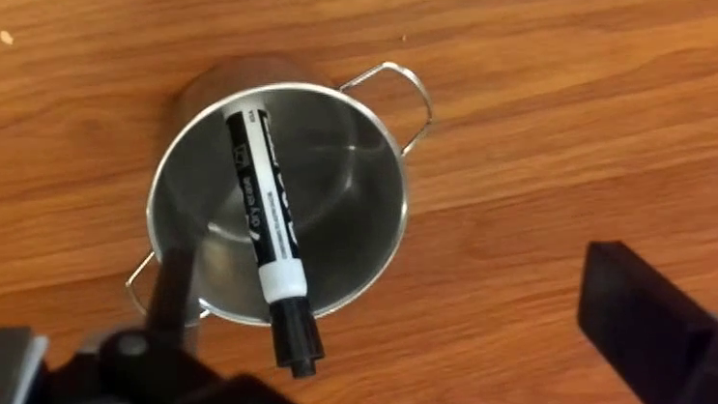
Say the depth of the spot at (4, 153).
About 11.3 inches
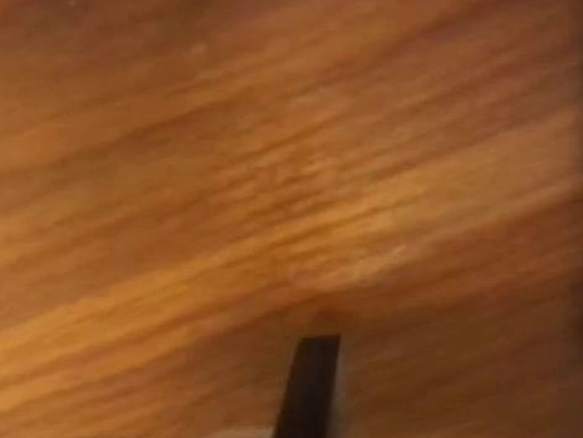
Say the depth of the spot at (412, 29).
About 5.7 inches
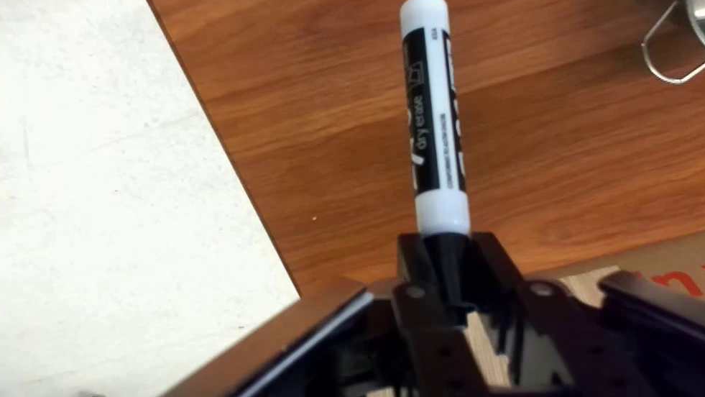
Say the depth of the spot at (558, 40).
About 11.5 inches
